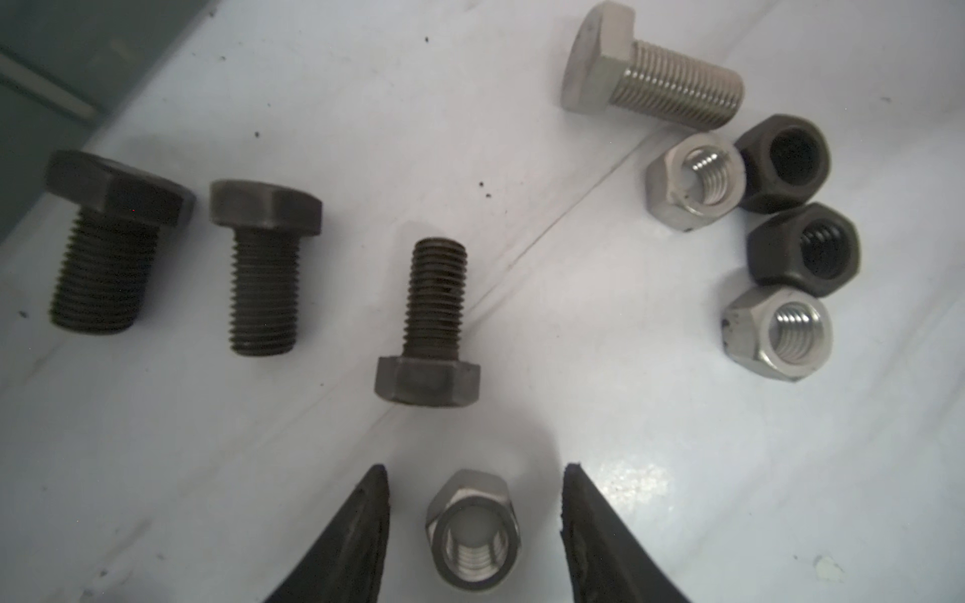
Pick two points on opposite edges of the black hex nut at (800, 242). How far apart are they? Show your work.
True size ≈ 2.4 cm
Edges: (791, 210), (816, 296)
Size in the image = sqrt((816 - 791)^2 + (296 - 210)^2) = 90 px
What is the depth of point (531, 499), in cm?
10.1
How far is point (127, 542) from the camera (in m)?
0.094
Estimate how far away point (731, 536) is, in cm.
10.4
